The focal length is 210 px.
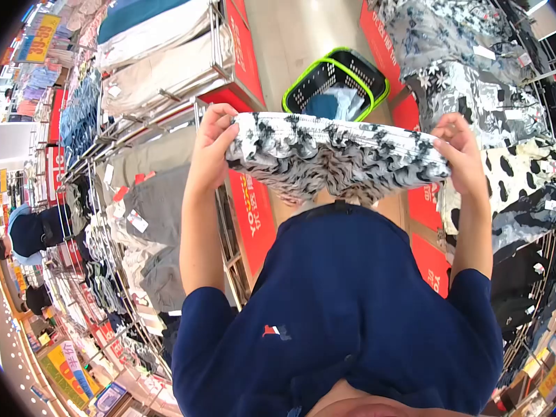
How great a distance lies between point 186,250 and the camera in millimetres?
340

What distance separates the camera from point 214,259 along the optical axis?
36.5cm

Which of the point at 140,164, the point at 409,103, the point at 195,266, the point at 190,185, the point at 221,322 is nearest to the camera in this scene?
the point at 221,322

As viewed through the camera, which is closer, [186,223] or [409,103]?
[186,223]

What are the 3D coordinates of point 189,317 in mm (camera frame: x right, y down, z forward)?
(-135, 162, 271)

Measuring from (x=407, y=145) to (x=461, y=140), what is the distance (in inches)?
3.64

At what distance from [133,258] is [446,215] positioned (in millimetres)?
1330

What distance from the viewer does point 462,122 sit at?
0.660 ft

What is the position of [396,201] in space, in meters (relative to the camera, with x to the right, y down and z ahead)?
(0.849, -0.055, 1.377)

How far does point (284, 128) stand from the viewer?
29.1cm

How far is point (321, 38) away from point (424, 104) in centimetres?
127.4

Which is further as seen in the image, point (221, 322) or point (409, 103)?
point (409, 103)

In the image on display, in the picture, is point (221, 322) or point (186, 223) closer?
point (221, 322)

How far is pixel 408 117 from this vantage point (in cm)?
94.4

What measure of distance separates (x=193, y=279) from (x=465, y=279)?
466 mm

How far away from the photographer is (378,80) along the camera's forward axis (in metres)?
0.89

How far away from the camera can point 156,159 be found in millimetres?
791

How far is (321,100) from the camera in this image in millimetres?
1205

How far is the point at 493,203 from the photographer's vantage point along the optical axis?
0.47 metres

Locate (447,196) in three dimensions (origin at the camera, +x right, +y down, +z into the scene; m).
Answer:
(0.584, -0.044, 0.570)

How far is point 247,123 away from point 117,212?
0.91 m

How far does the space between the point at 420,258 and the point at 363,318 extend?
1.28 meters

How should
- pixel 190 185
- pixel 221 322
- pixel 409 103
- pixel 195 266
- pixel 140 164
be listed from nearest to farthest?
pixel 221 322
pixel 190 185
pixel 195 266
pixel 140 164
pixel 409 103
